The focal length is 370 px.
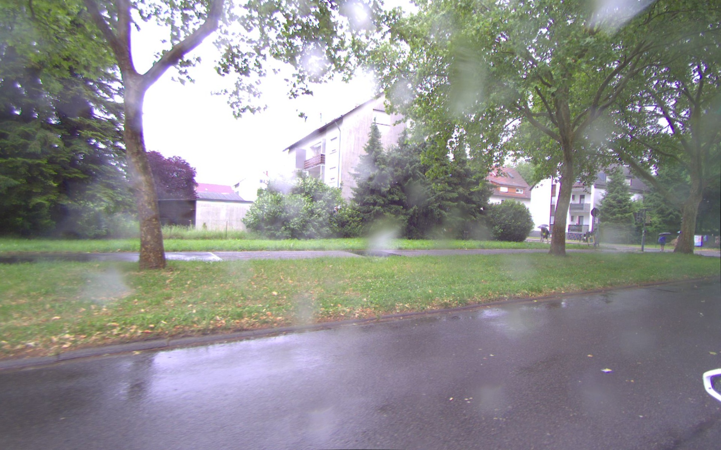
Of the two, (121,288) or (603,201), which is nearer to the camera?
(121,288)

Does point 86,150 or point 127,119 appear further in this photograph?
point 86,150

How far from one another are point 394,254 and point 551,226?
789 centimetres

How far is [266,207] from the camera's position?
955 inches

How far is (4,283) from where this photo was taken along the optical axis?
19.5ft

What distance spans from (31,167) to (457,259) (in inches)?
721

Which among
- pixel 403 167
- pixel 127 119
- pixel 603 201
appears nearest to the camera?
pixel 127 119

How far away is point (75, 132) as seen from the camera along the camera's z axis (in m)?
19.3

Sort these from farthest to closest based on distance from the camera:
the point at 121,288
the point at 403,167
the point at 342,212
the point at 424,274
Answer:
the point at 403,167, the point at 342,212, the point at 424,274, the point at 121,288

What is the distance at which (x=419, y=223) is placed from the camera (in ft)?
103

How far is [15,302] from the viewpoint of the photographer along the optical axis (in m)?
5.28

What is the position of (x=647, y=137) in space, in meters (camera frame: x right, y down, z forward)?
(21.65, -6.61, 28.18)

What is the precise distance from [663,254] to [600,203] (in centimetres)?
3017

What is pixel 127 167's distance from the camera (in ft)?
25.2

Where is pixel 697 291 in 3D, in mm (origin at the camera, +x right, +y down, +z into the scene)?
(8416, 1559, 9318)

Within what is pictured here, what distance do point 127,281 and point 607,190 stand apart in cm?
5222

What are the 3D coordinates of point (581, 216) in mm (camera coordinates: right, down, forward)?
(30263, -1470, 51263)

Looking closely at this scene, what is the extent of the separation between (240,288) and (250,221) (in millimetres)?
18859

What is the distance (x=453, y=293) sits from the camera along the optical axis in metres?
7.26

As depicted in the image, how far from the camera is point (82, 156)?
19.3m

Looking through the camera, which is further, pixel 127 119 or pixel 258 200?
pixel 258 200

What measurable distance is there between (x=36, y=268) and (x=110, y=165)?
1336 cm

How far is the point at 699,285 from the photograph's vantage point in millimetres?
10477
